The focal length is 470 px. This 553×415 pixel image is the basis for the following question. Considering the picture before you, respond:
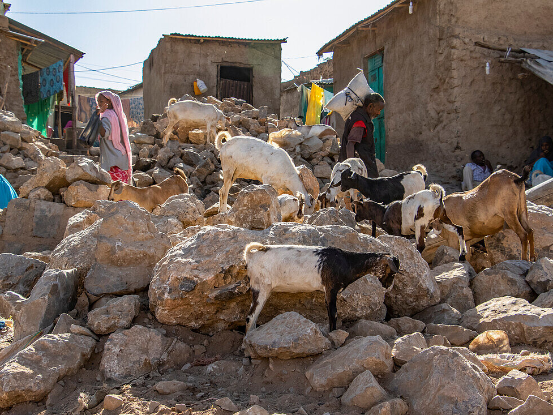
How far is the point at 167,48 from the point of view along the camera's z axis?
15962 millimetres

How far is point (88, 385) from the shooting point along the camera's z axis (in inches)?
107

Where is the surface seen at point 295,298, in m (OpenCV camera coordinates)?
(0.13, 0.64, 3.33)

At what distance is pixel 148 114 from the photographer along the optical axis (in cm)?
1810

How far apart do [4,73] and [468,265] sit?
47.0ft

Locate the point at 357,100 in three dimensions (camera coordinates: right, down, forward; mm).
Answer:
(1403, -1856, 8202)

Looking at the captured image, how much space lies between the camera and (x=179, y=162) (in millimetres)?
10367

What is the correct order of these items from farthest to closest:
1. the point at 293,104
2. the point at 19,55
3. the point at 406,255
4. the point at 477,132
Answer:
the point at 293,104, the point at 19,55, the point at 477,132, the point at 406,255

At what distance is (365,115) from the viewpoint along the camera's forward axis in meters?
7.10

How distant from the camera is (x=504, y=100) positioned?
35.9 feet

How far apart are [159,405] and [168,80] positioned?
592 inches

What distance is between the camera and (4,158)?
35.8ft

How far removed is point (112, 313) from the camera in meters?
3.09

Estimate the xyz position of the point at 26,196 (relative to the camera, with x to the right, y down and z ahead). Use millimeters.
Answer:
(-3503, -151, 6549)

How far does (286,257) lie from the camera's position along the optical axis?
9.87 ft

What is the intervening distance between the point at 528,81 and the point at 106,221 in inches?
415

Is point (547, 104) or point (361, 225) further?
point (547, 104)

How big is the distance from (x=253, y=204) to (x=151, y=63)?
14.6m

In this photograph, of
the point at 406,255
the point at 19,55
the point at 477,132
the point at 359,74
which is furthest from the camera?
the point at 19,55

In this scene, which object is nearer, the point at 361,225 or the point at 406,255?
the point at 406,255

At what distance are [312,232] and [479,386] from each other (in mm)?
1681

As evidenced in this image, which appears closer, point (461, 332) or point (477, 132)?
point (461, 332)

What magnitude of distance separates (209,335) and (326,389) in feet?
3.47
